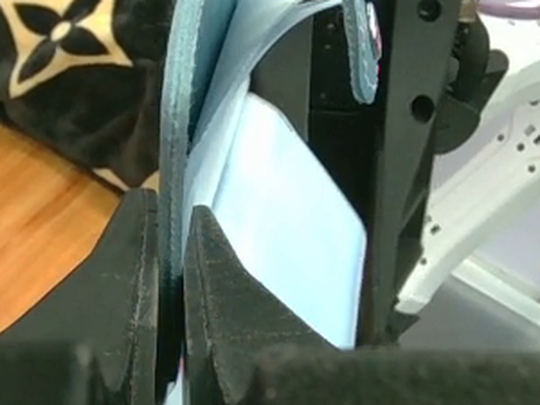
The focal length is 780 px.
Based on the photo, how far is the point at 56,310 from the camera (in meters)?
0.090

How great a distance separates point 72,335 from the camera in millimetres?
82

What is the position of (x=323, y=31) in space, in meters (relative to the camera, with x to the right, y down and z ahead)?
(0.017, -0.057, 0.258)

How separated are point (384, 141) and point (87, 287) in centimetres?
16.7

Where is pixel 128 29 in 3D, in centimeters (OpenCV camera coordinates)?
(-13.4, -16.4, 71.6)

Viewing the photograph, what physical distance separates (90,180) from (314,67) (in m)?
0.594

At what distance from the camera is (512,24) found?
0.461m

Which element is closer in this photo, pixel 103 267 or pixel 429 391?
pixel 429 391

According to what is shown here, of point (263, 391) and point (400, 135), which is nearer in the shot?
point (263, 391)

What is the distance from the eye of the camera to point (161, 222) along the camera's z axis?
128 mm

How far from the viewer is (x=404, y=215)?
25.0 cm

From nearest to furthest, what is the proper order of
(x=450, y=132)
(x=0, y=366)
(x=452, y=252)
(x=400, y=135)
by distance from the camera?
(x=0, y=366) → (x=400, y=135) → (x=450, y=132) → (x=452, y=252)

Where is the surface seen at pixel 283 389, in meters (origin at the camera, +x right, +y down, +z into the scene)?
(0.000, 0.008, 0.035)

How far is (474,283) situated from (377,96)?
2.458 ft

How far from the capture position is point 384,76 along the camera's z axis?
25.6 centimetres

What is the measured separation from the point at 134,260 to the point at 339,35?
17.0 cm

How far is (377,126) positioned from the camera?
0.258 meters

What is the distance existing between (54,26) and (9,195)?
0.174 m

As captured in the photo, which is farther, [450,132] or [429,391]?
[450,132]

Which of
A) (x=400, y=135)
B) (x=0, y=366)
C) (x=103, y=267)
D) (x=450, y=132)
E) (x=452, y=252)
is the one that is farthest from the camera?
(x=452, y=252)

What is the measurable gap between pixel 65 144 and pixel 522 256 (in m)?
0.558

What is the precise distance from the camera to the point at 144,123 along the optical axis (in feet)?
2.405

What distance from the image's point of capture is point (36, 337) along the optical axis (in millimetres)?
79
